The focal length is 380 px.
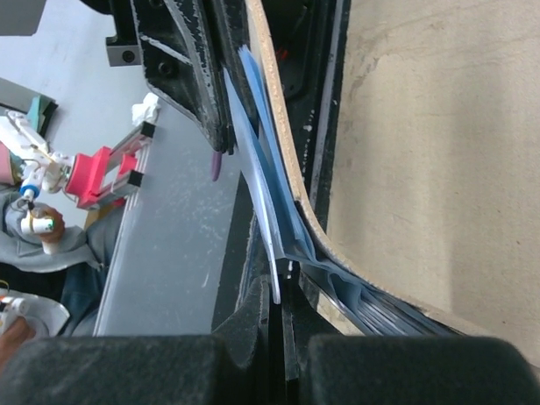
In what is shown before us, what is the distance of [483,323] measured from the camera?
18.8 centimetres

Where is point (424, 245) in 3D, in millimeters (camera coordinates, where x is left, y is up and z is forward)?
(-95, -27, 229)

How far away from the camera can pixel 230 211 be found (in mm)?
432

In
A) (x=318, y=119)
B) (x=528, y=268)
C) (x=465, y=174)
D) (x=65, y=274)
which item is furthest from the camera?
(x=65, y=274)

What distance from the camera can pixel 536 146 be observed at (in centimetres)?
19.2

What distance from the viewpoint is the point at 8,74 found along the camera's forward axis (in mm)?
2489

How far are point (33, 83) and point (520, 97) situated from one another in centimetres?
296.6

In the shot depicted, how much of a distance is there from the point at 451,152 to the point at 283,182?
157mm

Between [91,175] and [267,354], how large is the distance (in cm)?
104.0

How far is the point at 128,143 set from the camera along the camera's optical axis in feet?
2.859

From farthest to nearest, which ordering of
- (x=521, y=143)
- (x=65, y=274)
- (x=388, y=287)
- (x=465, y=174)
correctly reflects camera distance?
(x=65, y=274) → (x=388, y=287) → (x=465, y=174) → (x=521, y=143)

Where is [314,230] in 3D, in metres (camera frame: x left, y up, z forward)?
(-0.013, -0.009, 0.115)

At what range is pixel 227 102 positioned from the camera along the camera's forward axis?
0.140 m

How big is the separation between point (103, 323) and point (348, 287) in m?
0.724

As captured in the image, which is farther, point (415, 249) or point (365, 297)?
point (415, 249)

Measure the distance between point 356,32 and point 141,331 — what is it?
1.563 feet

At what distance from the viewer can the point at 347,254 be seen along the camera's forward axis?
11.03 inches

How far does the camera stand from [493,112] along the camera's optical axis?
0.217m

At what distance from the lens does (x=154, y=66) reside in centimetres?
18.9

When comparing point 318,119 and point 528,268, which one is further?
point 318,119

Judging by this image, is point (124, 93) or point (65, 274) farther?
point (124, 93)

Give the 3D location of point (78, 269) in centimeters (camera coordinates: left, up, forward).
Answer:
(53.7, -18.9, 107.5)
